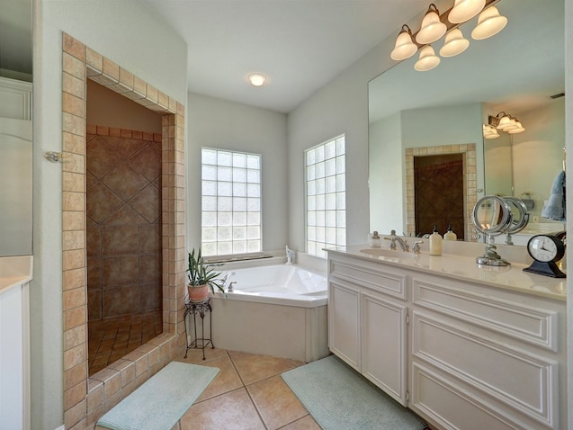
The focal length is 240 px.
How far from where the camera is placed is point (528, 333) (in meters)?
0.94

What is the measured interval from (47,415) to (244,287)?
194cm

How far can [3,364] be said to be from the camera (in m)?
1.04

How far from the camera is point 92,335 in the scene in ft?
7.60

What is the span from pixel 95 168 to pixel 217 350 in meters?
2.31

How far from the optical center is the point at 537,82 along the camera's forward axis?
1336 millimetres

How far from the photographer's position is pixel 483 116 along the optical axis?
1.55 meters

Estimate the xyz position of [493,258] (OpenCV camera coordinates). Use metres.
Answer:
(1.15, 0.24, 1.34)

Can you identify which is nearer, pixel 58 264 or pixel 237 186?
pixel 58 264

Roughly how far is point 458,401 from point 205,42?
3.07 metres

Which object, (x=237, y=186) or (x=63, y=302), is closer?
(x=63, y=302)

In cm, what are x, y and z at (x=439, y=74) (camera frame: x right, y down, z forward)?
(111, -103, 176)

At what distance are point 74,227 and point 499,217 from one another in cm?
244

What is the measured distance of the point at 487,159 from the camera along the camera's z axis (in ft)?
5.06

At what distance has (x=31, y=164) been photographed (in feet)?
4.05

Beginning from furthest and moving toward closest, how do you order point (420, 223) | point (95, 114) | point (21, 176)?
point (95, 114)
point (420, 223)
point (21, 176)

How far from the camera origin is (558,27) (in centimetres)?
124

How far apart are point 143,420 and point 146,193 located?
2213 mm

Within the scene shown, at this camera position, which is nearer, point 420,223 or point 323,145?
point 420,223

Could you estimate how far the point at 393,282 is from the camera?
148cm

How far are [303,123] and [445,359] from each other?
2.95 m

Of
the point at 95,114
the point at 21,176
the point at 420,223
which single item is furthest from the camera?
the point at 95,114

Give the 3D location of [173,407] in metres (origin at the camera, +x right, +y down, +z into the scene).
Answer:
(-0.72, 1.23, 1.55)
